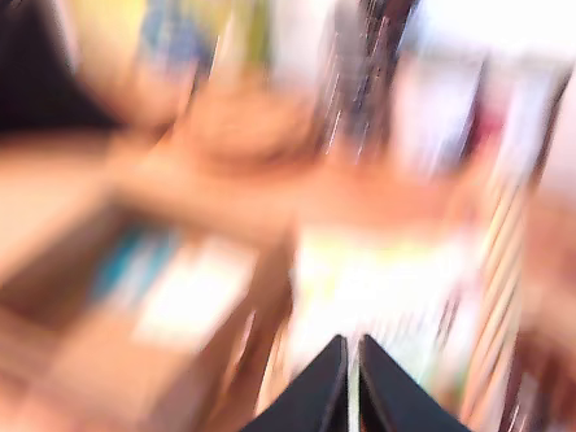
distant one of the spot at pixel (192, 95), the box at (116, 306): the spot at pixel (192, 95)
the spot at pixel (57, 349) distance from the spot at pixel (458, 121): 0.479 m
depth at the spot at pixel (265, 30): 0.809 m
